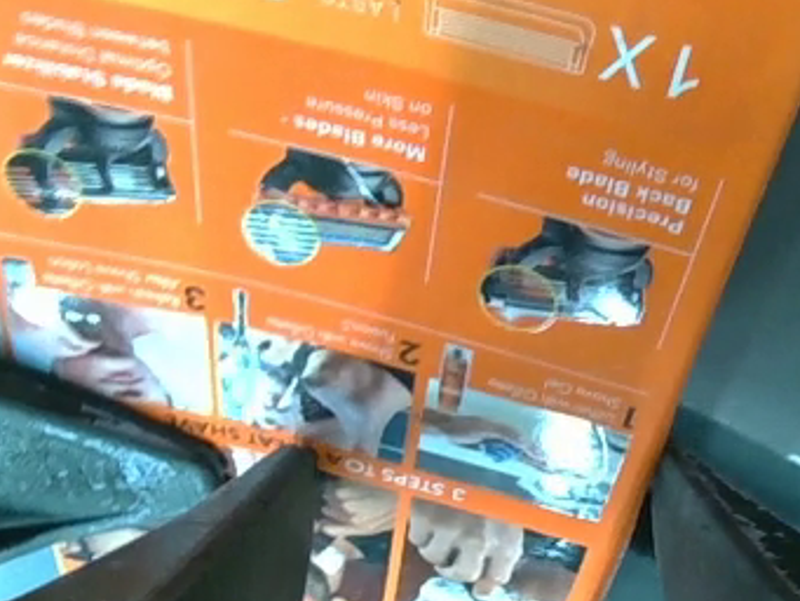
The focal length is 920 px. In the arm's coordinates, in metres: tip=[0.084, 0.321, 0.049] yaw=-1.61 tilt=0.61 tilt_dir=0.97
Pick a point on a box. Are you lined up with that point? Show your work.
Box: pixel (371, 95)
Spot straight below the gripper: (481, 463)
Error right in the picture ≈ -0.006 m
Error up in the picture ≈ 0.064 m
Picture right, in the arm's axes = (cos(yaw), sin(yaw)) = (cos(-1.61), sin(-1.61)) = (-0.039, -0.999)
Picture up, in the arm's axes = (-sin(yaw), cos(yaw)) = (0.999, -0.039)
Move = error right · picture right + error up · picture up = -0.006 · (-0.039, -0.999) + 0.064 · (0.999, -0.039) = (0.064, 0.003) m
New position = tip + move = (0.084, 0.321) + (0.064, 0.003) = (0.148, 0.324) m
Distance to move = √(0.064² + 0.003²) = 0.064 m
Lined up (within 0.02 m)? 0.064 ≥ 0.02, so no
